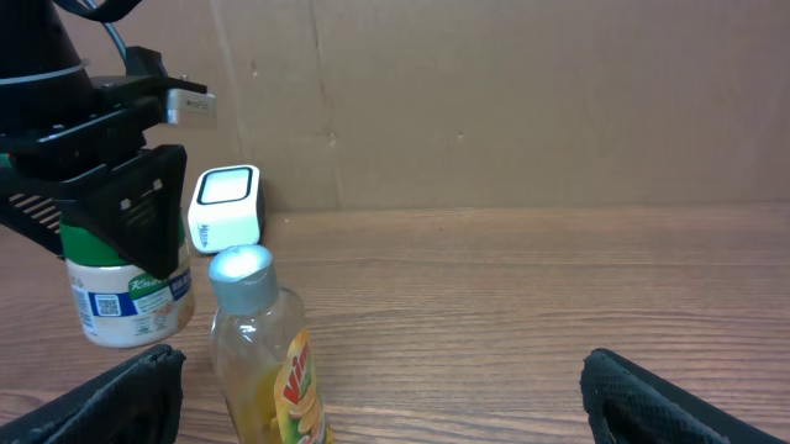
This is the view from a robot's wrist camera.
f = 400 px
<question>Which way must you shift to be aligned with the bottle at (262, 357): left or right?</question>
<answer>left</answer>
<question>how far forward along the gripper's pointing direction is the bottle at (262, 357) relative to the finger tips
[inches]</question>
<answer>3.3</answer>
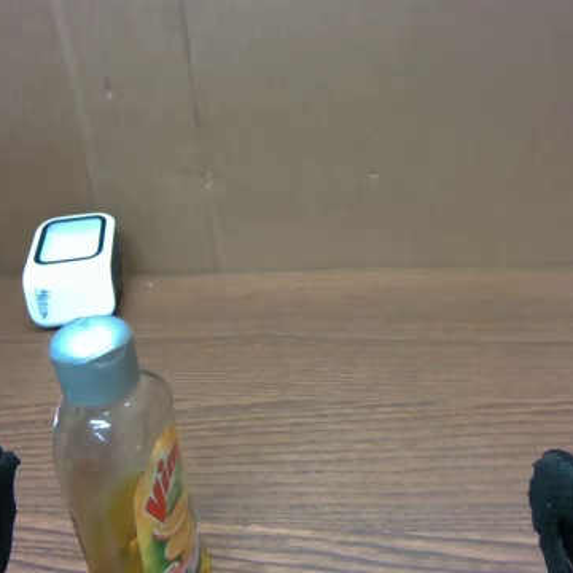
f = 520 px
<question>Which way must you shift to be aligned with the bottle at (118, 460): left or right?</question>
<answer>left</answer>
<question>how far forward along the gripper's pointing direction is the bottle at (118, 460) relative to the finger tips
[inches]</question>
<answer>3.3</answer>
